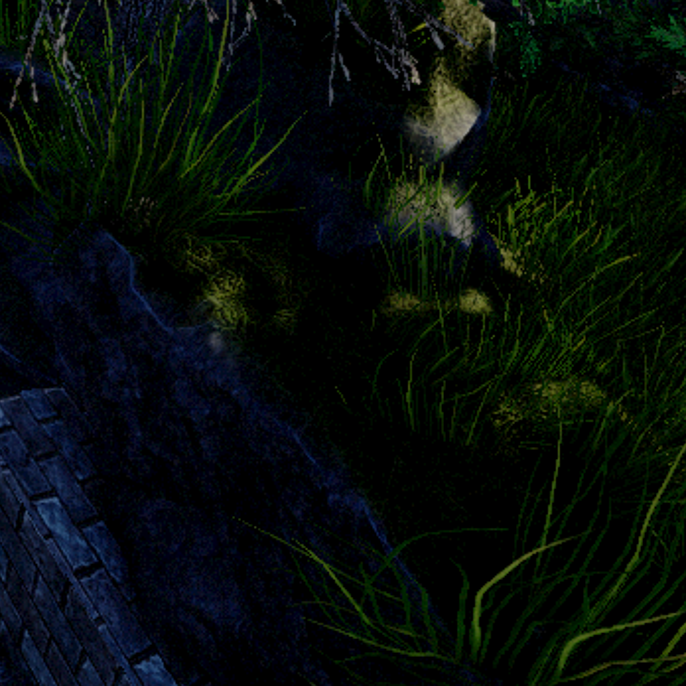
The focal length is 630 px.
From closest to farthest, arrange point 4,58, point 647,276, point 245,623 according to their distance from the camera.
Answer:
point 245,623 < point 647,276 < point 4,58

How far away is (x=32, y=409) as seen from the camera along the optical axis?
9.35 ft

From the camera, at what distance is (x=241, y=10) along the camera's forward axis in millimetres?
3597

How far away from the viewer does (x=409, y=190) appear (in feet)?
9.52

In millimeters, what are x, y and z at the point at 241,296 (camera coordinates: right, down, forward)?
(-389, -185, 2483)

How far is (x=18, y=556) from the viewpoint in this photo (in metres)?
2.60

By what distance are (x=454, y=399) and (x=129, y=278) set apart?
1314mm

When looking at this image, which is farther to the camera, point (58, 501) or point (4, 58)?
point (4, 58)

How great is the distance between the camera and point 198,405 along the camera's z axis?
2246 millimetres

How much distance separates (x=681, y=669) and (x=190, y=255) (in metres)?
2.12

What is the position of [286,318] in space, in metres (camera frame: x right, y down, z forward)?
(-0.21, -0.10, 2.45)

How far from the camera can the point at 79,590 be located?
2.30 m

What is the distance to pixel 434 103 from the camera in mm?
3528

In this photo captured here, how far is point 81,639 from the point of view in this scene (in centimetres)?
233

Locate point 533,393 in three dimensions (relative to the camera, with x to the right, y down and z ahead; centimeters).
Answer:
(73, 19, 238)

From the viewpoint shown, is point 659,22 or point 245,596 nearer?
point 245,596

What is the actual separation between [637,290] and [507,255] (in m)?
0.83

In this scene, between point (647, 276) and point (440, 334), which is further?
point (647, 276)

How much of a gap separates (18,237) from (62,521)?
2.61 meters

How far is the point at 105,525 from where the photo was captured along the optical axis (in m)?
2.53

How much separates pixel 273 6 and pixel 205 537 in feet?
9.94

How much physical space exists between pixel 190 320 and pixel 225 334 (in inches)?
7.2

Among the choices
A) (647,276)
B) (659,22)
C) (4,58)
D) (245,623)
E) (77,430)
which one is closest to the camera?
(245,623)
